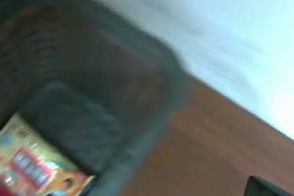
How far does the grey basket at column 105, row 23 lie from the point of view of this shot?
About 37.2 cm

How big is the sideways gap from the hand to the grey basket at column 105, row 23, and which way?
Left 2.2 cm

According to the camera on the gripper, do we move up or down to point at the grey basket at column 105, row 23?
Up

